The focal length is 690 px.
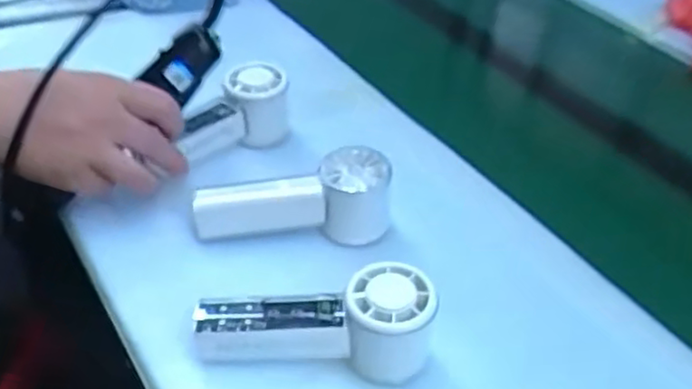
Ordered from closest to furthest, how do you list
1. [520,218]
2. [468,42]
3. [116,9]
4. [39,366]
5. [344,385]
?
[344,385] → [520,218] → [116,9] → [468,42] → [39,366]

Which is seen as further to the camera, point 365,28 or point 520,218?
point 365,28

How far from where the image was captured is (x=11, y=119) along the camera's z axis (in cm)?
48.9

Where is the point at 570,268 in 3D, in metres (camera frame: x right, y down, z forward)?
(0.172, 0.057, 0.530)

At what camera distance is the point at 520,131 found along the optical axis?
3.672ft

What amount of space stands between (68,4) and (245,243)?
44.7cm

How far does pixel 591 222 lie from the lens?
3.845 feet

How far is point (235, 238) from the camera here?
53.0 cm

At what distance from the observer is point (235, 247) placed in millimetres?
532

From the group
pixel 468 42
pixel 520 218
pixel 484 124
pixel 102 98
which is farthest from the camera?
pixel 484 124

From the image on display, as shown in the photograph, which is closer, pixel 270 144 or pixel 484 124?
pixel 270 144

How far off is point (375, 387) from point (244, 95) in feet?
0.916

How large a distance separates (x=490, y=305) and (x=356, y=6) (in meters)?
0.672

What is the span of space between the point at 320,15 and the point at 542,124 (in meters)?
0.398

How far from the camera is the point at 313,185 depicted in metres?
0.528

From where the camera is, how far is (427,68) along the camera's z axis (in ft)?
3.596

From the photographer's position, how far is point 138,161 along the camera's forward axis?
1.719 feet

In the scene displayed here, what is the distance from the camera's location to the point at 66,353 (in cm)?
130.2

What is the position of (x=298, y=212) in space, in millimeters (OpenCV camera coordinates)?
(-36, 13, 526)

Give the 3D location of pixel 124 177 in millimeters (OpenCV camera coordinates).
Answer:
(-166, -13, 519)

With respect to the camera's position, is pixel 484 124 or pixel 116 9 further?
pixel 484 124

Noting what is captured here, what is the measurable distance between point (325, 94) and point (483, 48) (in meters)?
0.359
